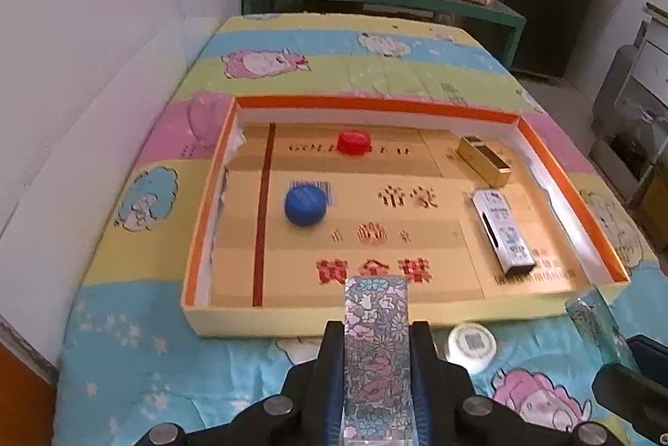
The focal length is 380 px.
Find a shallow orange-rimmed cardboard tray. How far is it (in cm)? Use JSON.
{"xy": [557, 175], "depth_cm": 33.0}
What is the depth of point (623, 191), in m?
1.329
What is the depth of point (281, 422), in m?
0.073
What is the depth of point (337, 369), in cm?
9.7
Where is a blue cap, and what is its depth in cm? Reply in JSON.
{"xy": [305, 204], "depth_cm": 26.0}
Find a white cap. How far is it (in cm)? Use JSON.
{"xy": [471, 342], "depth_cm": 21.3}
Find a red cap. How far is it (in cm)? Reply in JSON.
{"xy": [354, 142], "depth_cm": 32.9}
